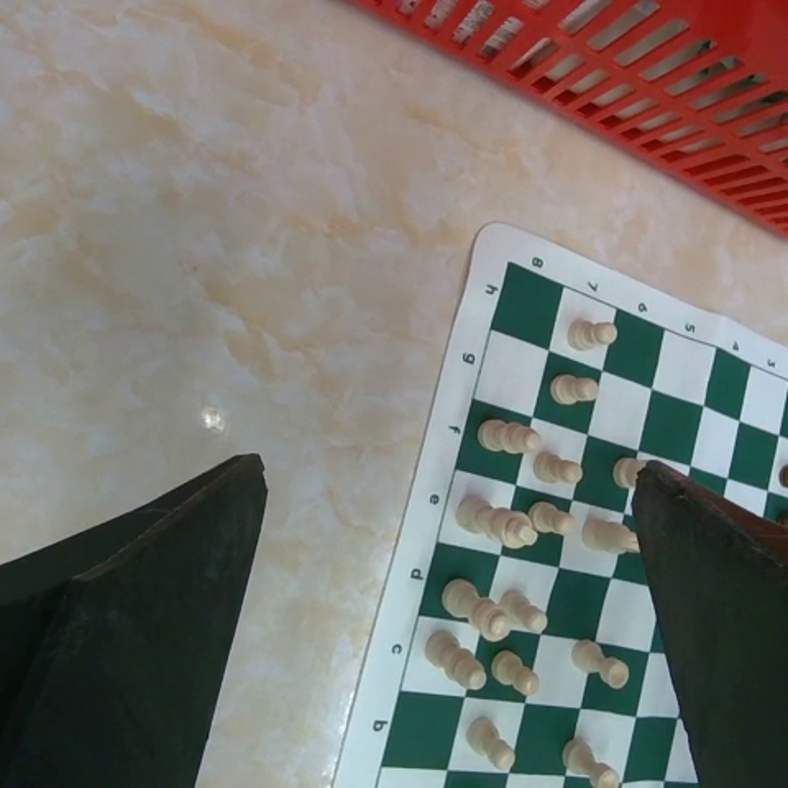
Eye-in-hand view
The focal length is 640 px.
If only the right half of the picture were blacked out, would the board at 700,394 be mostly blacked out too?
(A) yes
(B) no
Answer:
(A) yes
Were the photo reflected across its horizontal midline, where would the board at 700,394 end up, right or left?
(A) left
(B) right
Answer:
(B) right
